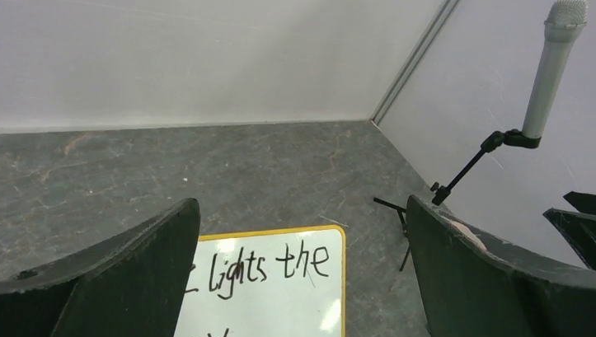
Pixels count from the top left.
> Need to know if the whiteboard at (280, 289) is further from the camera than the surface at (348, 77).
no
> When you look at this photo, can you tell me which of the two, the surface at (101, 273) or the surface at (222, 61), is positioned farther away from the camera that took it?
the surface at (222, 61)
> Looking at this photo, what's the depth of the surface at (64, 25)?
approximately 55.8 cm
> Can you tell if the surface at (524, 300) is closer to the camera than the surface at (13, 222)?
yes
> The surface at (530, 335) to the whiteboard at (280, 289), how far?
approximately 42.5 cm
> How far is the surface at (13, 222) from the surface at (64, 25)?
approximately 30.9 cm
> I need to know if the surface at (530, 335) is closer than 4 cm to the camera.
no
